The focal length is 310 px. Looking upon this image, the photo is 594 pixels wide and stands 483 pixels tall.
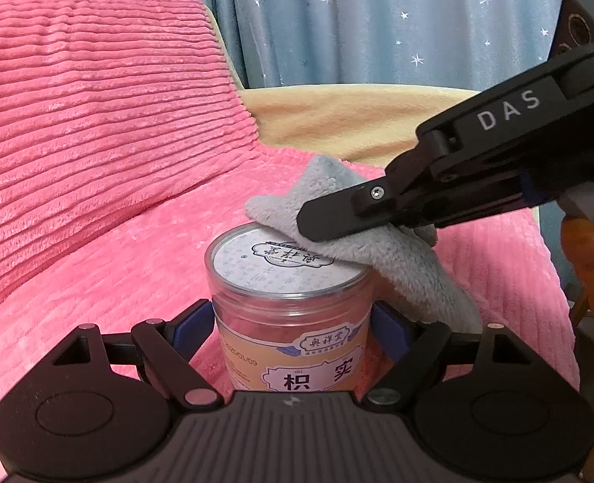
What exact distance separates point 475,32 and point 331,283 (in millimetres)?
679

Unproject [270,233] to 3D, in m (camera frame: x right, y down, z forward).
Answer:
(-0.013, -0.004, 0.147)

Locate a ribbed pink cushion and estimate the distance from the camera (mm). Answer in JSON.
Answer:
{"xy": [77, 127], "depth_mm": 285}

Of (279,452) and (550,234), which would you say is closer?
(279,452)

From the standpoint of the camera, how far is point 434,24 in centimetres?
49.3

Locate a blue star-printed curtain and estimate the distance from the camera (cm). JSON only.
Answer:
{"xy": [376, 19], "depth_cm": 52.9}

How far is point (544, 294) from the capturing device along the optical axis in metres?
0.209

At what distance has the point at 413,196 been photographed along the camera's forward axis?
0.347ft

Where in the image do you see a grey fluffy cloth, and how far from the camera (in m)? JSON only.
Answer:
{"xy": [376, 248], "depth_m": 0.120}

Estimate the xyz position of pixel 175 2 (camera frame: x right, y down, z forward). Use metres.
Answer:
(-0.245, -0.471, 0.444)

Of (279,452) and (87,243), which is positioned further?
(87,243)

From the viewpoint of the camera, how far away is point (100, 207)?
0.319 m

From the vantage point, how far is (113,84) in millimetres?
333

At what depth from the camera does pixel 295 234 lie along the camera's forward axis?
134 millimetres

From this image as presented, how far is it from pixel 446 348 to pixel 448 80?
65.4cm

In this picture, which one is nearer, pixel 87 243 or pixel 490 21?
pixel 87 243

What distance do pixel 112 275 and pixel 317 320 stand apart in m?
0.248

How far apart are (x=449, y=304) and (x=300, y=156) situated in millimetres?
511

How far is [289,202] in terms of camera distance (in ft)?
0.475

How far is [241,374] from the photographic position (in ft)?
0.410

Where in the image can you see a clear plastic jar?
(293, 319)
